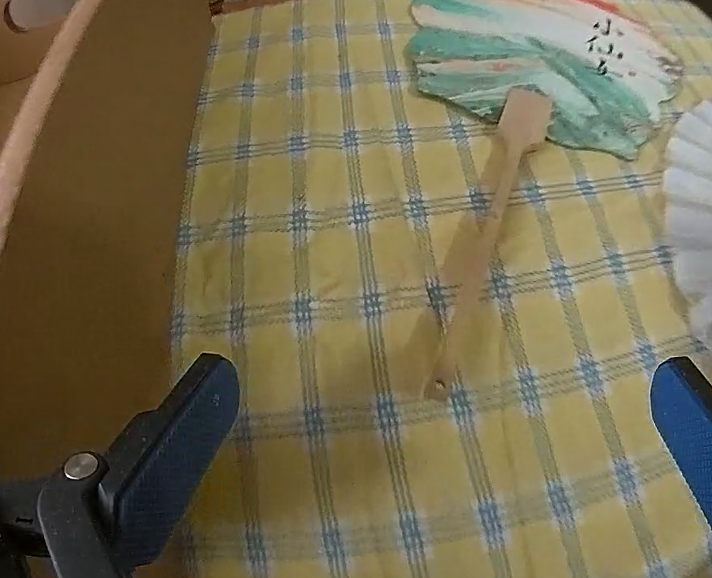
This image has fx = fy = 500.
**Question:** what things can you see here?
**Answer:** a painted fan with a wooden handle, a yellow and blue checked cloth, some brown cardboard, a white ruffled object and two blue and black gripper fingers.

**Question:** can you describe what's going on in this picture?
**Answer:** a camera looks down past two gripper fingers at a checked cloth. a painted fan-like piece with a long handle lies on the cloth, and a white ruffled object is partly visible at the right edge. brown cardboard runs along the left side.

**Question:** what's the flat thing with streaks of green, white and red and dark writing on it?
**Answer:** it looks like a painted hand fan with a long wooden handle.

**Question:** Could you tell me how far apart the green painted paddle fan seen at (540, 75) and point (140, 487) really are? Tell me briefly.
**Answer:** My estimate is 0.290m.

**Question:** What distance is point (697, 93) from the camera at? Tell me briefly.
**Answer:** Somewhere near 0.263m.

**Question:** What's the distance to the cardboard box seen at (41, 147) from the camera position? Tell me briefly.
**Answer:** It's about 0.118m away.

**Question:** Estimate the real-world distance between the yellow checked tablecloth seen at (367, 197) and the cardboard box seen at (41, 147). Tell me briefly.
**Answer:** 0.153m or so.

